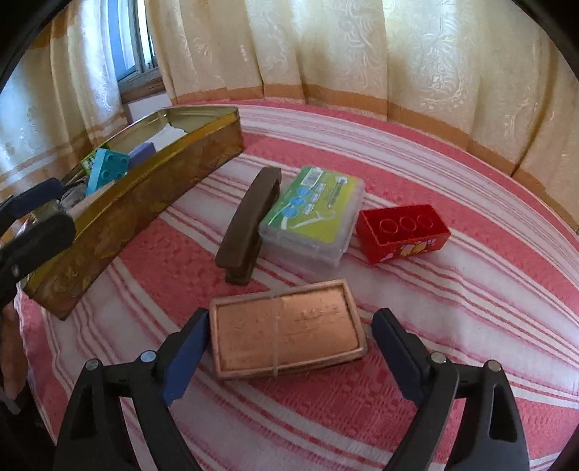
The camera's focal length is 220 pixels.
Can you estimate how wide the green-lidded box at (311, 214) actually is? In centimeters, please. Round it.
5 centimeters

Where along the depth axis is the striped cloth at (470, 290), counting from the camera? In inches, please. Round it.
5 inches

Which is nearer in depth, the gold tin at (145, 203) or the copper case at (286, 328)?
the copper case

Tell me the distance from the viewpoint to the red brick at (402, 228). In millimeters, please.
132 millimeters

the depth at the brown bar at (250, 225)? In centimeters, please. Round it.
13 centimeters

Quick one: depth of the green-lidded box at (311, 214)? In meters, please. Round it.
0.13 meters

